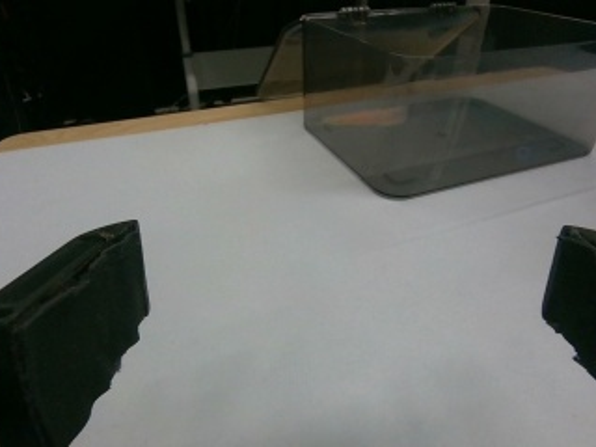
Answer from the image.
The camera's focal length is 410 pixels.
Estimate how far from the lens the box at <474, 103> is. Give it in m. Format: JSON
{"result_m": 0.264}
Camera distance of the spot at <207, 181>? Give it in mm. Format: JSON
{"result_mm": 316}
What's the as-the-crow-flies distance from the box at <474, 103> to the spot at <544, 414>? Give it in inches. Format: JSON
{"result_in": 7.4}
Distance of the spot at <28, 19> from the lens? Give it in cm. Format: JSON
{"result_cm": 141.3}
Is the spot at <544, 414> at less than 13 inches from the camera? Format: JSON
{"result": true}
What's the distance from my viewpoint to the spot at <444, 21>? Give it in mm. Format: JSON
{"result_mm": 413}
